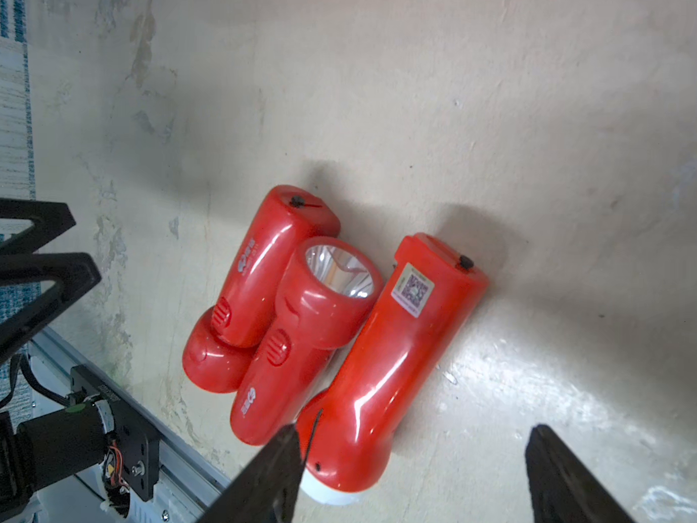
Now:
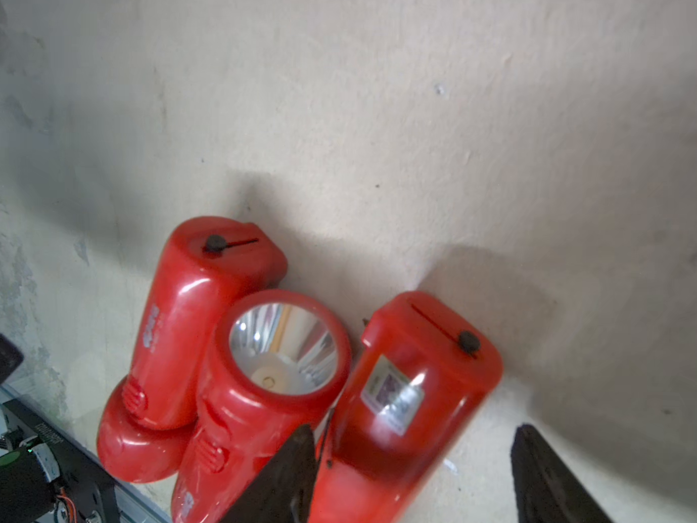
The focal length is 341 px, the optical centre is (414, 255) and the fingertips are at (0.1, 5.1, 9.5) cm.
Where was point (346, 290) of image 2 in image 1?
[382, 244]
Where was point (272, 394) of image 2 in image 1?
[334, 292]
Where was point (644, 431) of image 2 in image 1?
[587, 332]
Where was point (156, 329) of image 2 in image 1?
[250, 257]
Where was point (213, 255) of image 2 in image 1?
[295, 207]
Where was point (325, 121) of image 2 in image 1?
[379, 124]
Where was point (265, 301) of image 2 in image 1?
[326, 243]
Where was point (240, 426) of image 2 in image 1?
[309, 313]
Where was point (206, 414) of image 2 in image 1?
[285, 308]
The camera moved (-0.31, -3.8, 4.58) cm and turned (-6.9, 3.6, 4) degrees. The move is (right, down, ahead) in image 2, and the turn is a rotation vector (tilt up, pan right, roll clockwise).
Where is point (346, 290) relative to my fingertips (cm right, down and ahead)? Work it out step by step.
Same point in image 1: (382, 244)
Lens distortion: small
With the camera's turn undone = (382, 244) rotated by (6.9, -3.6, -4) degrees = (358, 205)
Disparity in y = 205 - 290 = -85 px
Pixels from centre = 205 - 255 = -50 px
Depth = (focal length · move down - pixels from centre · move ahead) / disparity = (341 · (-3.8) - (-50) · 4.58) / (-85) = (-1295.8 - (-229)) / (-85) = -1066.8 / (-85) = 12.6 cm
Right of the camera = (x - centre x) · depth / focal length = (346 - 414) · 12.6 / 341 = -2.5 cm
Down from the camera = (y - centre y) · depth / focal length = (290 - 255) · 12.6 / 341 = 1.3 cm
From the fingertips = (right, down, depth) - fingertips = (-2.5, 1.3, 12.6) - (0.1, 5.1, 9.5) = (-2.6, -3.8, 3.1) cm
Between the fingers? no
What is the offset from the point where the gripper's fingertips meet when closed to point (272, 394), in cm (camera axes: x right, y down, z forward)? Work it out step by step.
Same point in image 1: (334, 292)
Lens distortion: small
With the camera's turn undone = (334, 292) rotated by (6.9, -3.6, -4) degrees = (313, 257)
Disparity in y = 257 - 394 = -137 px
Pixels from centre = 257 - 255 = 2 px
Depth = (focal length · move down - pixels from centre · move ahead) / disparity = (341 · (-3.8) - 2 · 4.58) / (-137) = (-1295.8 - 9.16) / (-137) = -1304.96 / (-137) = 9.5 cm
Right of the camera ≈ -4.0 cm
Down from the camera ≈ 3.6 cm
From the fingertips = (right, down, depth) - fingertips = (-4.0, 3.6, 9.5) - (0.1, 5.1, 9.5) = (-4.1, -1.5, 0.0) cm
Between the fingers? maybe
